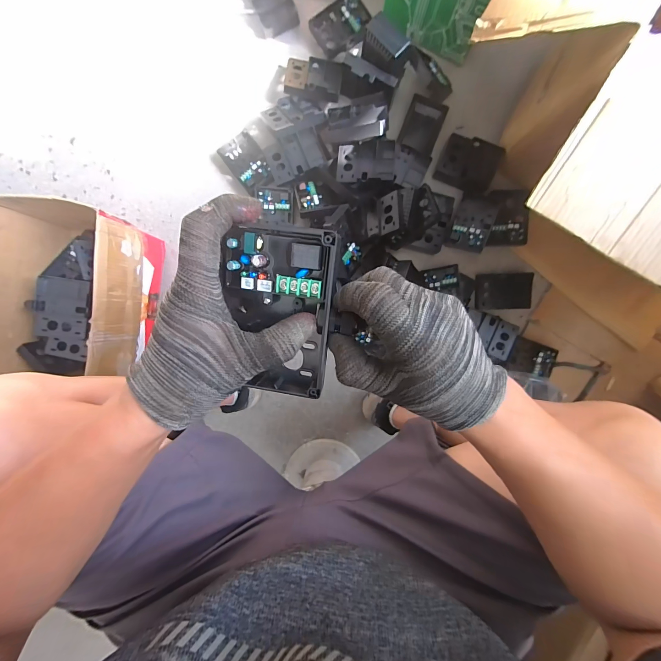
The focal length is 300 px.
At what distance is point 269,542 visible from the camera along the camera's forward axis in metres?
0.354

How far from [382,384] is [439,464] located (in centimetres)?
23.8

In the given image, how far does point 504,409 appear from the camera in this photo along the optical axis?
22.9 cm

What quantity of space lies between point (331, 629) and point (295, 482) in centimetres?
51.2

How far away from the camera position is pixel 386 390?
21.5 centimetres

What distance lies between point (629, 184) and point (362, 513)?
549 mm

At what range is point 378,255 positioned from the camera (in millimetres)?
657

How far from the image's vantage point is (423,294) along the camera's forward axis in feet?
0.661

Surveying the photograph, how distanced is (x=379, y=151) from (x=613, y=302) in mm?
675

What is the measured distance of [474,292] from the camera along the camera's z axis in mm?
714

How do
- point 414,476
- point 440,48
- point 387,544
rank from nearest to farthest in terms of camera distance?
point 387,544
point 414,476
point 440,48

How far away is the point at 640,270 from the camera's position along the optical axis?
39.7 cm

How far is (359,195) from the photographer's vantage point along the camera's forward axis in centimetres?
64.0

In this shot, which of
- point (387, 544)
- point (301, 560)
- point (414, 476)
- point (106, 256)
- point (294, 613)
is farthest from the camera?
point (106, 256)

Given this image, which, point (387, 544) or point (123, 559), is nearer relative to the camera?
point (123, 559)

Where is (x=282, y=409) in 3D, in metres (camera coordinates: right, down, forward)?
(-0.120, 0.199, 0.743)

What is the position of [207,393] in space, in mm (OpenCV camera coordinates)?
(-81, 41, 195)

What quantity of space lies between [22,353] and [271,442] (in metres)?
0.561

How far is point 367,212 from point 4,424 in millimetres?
643

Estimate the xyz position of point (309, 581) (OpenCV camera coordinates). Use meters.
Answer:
(-0.019, 0.227, 0.267)

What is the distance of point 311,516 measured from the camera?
384 mm

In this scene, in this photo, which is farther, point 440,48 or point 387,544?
point 440,48
